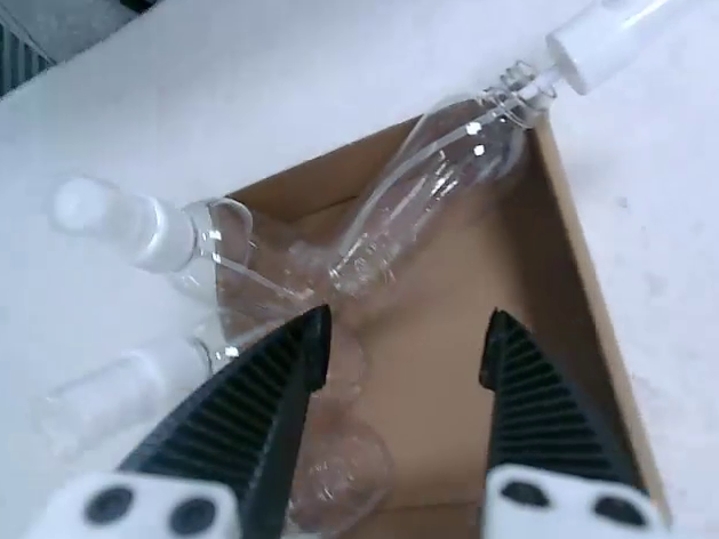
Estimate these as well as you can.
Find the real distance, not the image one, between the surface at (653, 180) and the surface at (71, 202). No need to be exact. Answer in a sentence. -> They're about 0.21 m apart.
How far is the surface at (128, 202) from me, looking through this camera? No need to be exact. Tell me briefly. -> Looks like 0.15 m.
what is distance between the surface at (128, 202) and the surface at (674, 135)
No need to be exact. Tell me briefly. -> About 0.21 m, straight-line.
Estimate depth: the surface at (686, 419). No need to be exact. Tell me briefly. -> Maybe 0.19 m.
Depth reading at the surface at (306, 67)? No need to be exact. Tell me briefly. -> 0.31 m.
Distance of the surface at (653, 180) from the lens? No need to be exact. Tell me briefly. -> Roughly 0.21 m from the viewpoint.
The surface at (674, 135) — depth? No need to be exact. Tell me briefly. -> Depth: 0.21 m.
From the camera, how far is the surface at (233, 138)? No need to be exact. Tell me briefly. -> Roughly 0.32 m.
